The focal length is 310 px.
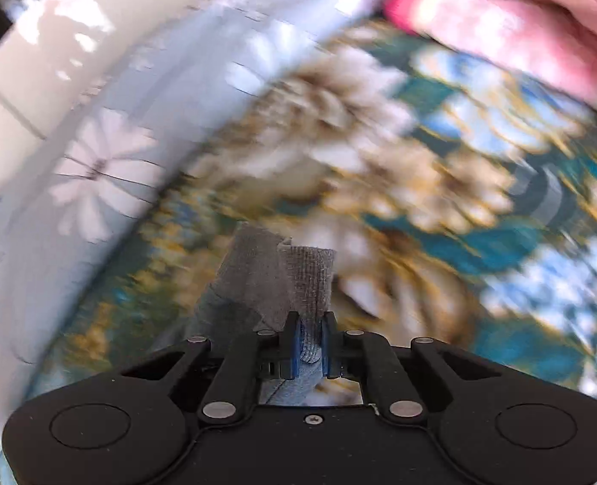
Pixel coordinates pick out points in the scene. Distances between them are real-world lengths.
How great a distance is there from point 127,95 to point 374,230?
399 millimetres

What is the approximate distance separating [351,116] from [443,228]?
0.15m

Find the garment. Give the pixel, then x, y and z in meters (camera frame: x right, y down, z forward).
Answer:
(298,280), at (0.000, 0.016, 0.136)

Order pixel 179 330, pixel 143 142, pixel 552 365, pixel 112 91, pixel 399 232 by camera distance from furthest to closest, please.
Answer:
pixel 112 91 → pixel 143 142 → pixel 179 330 → pixel 399 232 → pixel 552 365

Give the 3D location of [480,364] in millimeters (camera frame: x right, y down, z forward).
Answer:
(47, 32, 71)

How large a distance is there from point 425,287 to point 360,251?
2.13 inches

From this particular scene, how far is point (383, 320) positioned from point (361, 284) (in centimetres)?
3.0

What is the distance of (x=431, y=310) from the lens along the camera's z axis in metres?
0.18

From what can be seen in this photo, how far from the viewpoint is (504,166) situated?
0.665ft

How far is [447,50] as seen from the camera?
27.8cm

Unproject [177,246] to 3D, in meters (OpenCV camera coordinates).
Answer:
(-0.123, 0.004, 0.311)

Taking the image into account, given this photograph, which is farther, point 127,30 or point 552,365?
point 127,30

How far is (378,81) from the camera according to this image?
0.30m

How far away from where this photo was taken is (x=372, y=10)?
35.9 centimetres

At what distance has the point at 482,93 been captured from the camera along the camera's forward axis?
9.33 inches

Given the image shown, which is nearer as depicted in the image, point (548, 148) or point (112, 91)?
point (548, 148)

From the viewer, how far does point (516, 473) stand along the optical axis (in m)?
0.03

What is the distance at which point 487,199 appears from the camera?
20.0 cm
